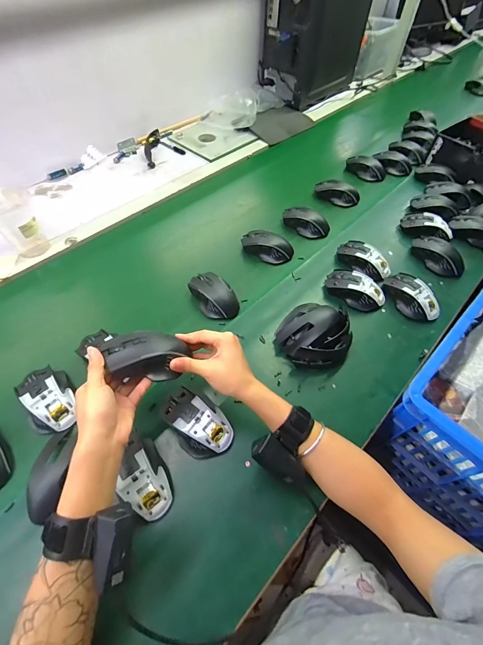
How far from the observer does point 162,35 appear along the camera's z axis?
84.4 cm

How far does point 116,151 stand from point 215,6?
495mm

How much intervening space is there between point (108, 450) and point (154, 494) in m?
0.11

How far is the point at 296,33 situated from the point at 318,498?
123.9 cm

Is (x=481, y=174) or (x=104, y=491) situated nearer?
(x=104, y=491)

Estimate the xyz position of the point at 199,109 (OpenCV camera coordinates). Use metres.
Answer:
(-0.143, -0.718, 1.046)

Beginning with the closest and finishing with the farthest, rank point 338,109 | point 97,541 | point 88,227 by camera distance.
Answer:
point 97,541, point 88,227, point 338,109

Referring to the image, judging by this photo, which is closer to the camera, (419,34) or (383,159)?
(383,159)

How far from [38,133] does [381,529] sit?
42.42 inches

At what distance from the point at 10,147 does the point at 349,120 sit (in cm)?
122.1

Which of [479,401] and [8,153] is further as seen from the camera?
[8,153]

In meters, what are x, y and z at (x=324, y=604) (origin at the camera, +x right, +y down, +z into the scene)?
(0.115, 0.393, 0.432)

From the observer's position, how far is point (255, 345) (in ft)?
1.81

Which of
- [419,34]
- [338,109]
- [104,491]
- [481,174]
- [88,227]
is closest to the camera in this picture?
[104,491]

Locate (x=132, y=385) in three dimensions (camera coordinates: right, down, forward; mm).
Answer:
(-143, 82, 407)

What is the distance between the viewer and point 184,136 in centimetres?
98.8

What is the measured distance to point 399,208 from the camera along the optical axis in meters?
0.80

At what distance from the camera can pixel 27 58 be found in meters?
0.69

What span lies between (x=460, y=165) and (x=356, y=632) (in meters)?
1.02

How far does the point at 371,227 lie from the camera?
29.82 inches

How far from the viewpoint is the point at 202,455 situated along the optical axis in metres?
0.44

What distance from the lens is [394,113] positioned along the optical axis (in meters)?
1.47

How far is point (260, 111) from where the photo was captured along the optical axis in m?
1.06
